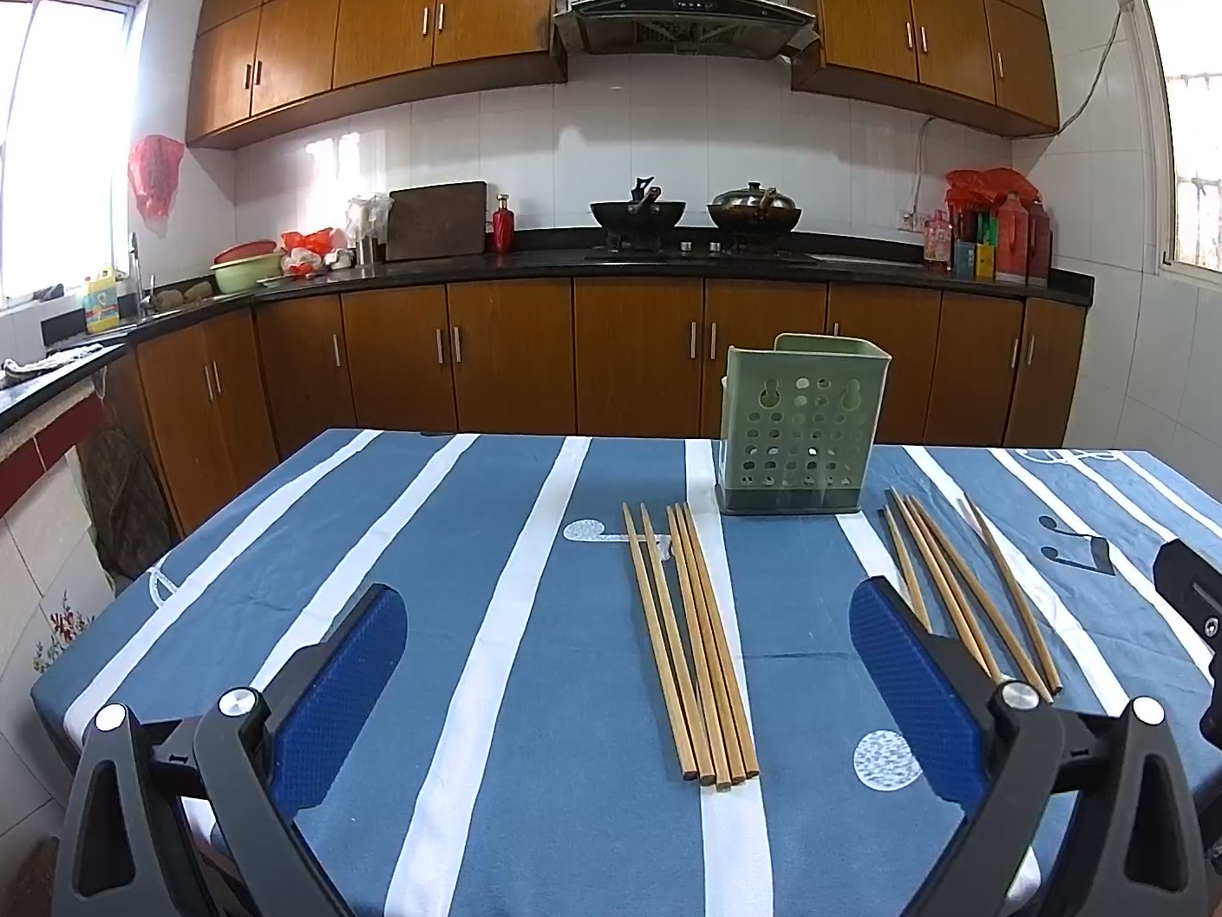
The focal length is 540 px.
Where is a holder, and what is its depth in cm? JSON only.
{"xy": [800, 429], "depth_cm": 41.3}
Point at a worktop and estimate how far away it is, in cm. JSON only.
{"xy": [492, 866], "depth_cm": 16.1}
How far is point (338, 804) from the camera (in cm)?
17.5
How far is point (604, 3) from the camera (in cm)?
126.7
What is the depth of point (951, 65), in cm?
134.5
